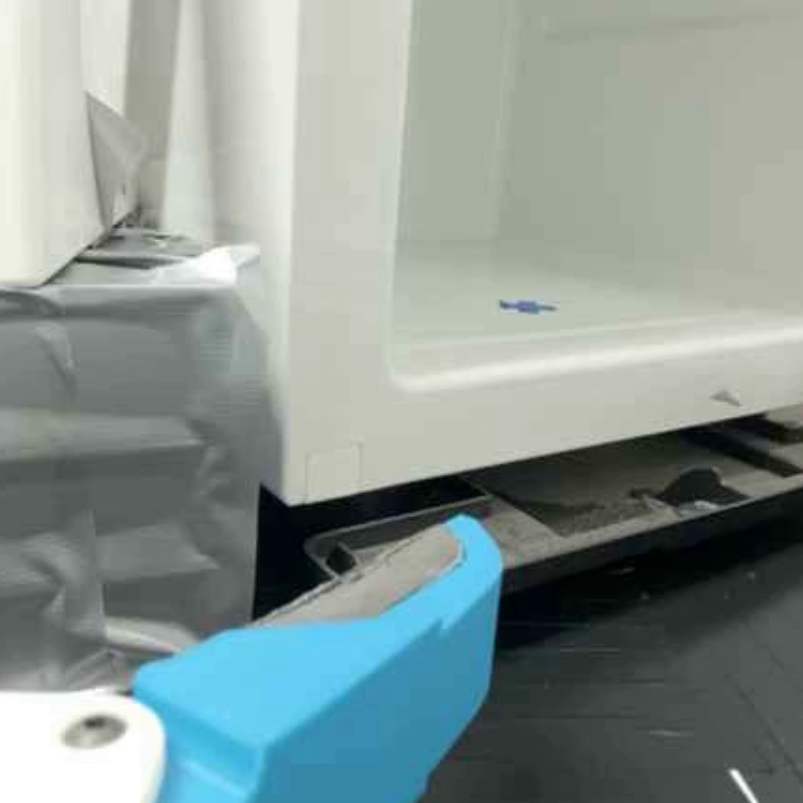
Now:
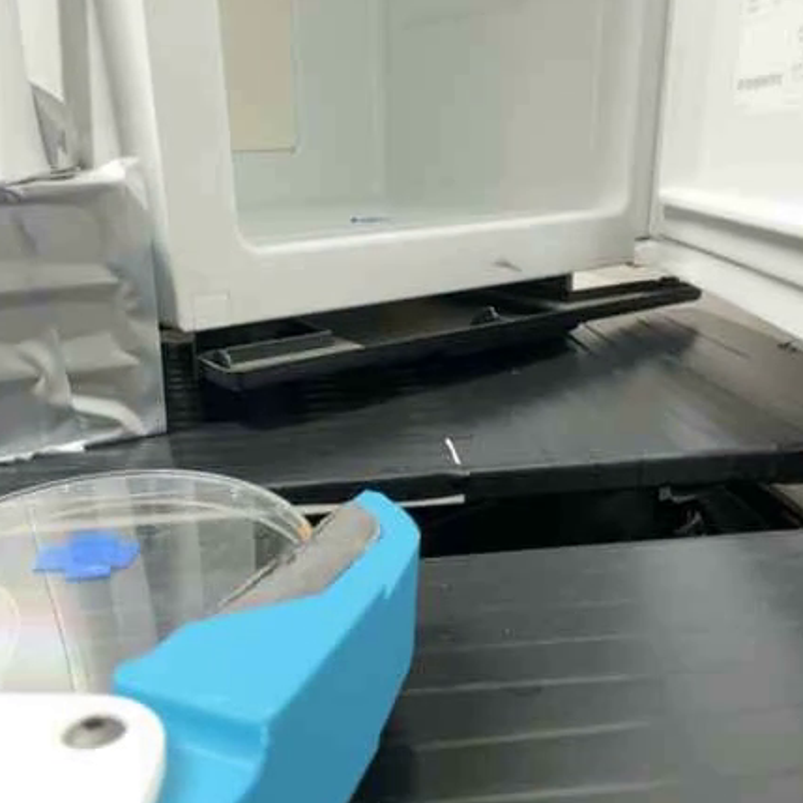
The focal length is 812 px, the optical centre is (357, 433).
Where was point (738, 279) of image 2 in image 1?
out of view
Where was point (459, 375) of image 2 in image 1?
[670, 573]
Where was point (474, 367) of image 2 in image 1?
[687, 558]
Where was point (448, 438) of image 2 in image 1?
[732, 766]
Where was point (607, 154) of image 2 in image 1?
out of view
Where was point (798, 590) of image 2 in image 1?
out of view
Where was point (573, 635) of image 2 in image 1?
out of view
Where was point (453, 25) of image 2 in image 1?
[628, 42]
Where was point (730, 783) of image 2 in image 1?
out of view
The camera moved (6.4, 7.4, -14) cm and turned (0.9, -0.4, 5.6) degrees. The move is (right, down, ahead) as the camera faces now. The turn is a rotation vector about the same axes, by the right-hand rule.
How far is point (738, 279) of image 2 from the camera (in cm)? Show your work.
In image 1: out of view, so can't triangulate
Depth by eye: about 38.2 cm
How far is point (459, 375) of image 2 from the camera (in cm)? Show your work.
In image 1: (670, 573)
Lens distortion: small
With the camera's turn undone = (670, 573) rotated by (-0.9, 0.4, -5.6) degrees = (690, 555)
Shift in x = 690 - 459 = 231 px
Pixels from centre = 690 - 357 = 333 px
Depth = (focal length * move right - pixels from centre * move ahead) / shift = (812 * 6.4 - 333 * (-14)) / 231 = (5196.8 - (-4662)) / 231 = 9858.8 / 231 = 42.7 cm
